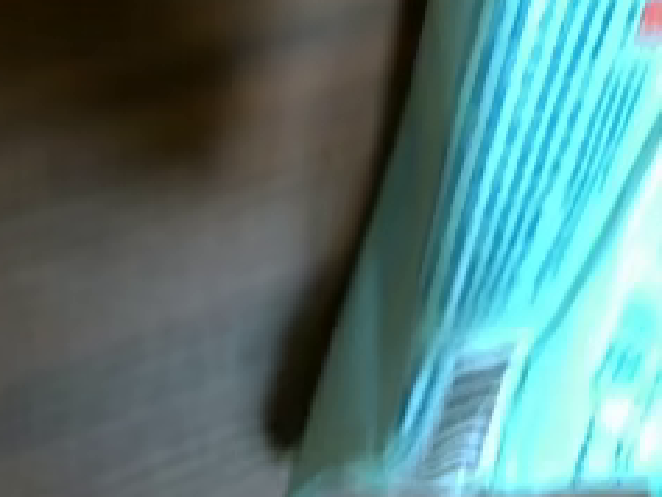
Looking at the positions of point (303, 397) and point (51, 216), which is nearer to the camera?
point (51, 216)

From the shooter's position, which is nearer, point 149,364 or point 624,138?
point 624,138

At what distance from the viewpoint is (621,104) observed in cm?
10.1

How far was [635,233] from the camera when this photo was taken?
0.111 metres

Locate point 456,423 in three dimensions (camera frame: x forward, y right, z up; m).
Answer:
(0.121, 0.017, -0.024)

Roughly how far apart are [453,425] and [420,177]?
3.5cm

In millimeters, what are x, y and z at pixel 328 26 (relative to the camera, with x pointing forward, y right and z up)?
(112, 0, 27)

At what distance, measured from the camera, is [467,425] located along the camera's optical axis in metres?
0.121

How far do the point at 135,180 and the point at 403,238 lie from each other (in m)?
0.034

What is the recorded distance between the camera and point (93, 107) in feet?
0.363

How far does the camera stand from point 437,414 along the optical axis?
0.118 metres

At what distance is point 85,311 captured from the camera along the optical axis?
0.401 ft

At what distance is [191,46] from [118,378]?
0.047m

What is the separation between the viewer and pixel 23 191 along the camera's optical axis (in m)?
0.113

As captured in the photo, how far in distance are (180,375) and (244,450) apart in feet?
0.057

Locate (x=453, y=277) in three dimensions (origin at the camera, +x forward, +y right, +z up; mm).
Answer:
(108, 15, -4)

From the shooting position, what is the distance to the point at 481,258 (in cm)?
10.6

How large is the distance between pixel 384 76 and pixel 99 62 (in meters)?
0.034

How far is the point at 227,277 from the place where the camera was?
125mm

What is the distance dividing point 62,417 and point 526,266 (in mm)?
67

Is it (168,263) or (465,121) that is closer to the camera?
(465,121)
